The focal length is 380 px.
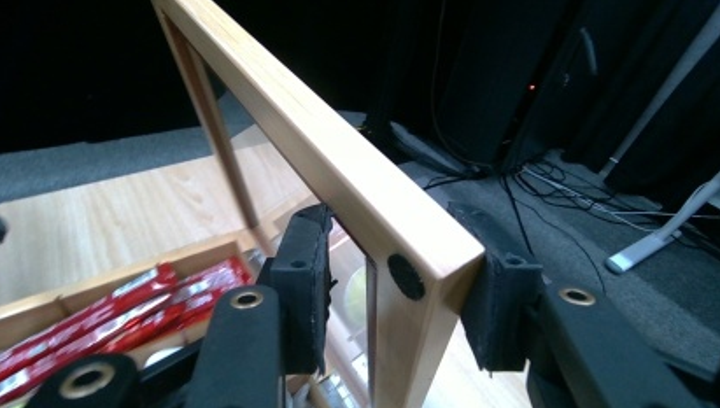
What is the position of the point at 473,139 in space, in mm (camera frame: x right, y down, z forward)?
(482, -275, 1623)

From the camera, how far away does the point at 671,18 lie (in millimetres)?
1503

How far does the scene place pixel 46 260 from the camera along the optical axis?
38.3 centimetres

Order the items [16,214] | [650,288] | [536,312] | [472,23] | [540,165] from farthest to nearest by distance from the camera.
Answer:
[540,165]
[650,288]
[472,23]
[16,214]
[536,312]

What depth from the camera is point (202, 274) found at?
339mm

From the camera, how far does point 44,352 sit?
267 millimetres

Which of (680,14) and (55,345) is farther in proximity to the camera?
(680,14)

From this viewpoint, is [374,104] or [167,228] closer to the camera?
[167,228]

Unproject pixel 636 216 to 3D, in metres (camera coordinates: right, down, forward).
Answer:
(1.260, 0.056, 1.737)

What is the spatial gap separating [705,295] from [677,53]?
958 mm

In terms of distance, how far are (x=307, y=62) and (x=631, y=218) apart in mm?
1578

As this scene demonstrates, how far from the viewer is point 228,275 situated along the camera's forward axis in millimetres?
339

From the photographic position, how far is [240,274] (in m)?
0.342

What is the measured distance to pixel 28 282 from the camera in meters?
0.362

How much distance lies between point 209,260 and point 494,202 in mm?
1500

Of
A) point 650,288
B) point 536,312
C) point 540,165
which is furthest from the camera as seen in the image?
point 540,165

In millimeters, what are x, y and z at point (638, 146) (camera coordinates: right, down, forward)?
(1267, -263, 1738)

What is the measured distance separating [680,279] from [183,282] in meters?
1.830

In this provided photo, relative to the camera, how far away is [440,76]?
149.0cm

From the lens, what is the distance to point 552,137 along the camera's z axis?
72.84 inches

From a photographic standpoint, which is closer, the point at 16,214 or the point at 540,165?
the point at 16,214

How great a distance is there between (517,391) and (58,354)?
38.6cm

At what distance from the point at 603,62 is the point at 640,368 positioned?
6.378 feet
